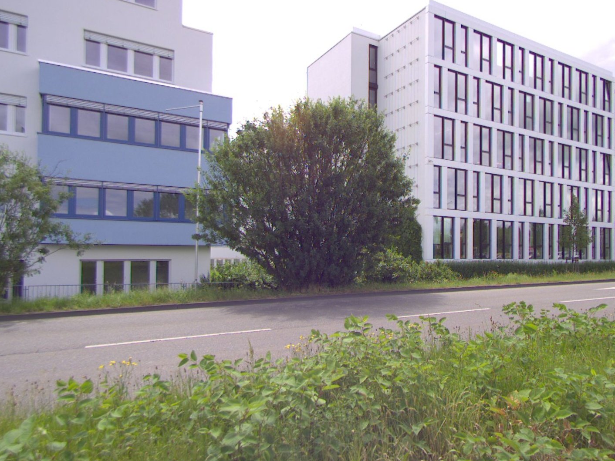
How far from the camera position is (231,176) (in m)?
11.9

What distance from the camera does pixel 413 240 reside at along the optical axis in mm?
30699

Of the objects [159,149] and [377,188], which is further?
[159,149]

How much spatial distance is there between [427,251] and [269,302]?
70.1 ft

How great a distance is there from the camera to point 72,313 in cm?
947

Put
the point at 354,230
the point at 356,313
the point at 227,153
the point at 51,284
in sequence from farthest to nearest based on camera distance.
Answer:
the point at 51,284 → the point at 354,230 → the point at 227,153 → the point at 356,313

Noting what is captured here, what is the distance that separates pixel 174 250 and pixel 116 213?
347cm

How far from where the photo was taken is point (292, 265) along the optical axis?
504 inches

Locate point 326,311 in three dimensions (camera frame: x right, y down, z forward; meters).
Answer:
(0.44, 1.75, 9.61)

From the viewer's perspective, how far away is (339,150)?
42.1 feet

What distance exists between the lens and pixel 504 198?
34.1 metres

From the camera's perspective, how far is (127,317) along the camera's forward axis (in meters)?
8.90

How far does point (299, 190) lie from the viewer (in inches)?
571

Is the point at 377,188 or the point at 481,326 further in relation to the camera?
the point at 377,188

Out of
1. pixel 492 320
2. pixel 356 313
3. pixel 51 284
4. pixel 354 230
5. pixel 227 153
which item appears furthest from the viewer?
pixel 51 284

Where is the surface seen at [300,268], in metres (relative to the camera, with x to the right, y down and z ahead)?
(-0.19, 1.10, 12.76)

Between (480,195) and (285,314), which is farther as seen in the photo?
(480,195)

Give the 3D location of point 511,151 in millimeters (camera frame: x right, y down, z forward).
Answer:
(16835, -6237, 34741)

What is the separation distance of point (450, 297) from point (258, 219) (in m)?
6.11

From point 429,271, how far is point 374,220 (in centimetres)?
1066

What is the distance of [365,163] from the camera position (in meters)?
13.3

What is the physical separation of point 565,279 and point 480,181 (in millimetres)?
16147

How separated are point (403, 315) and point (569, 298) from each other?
6.07 m
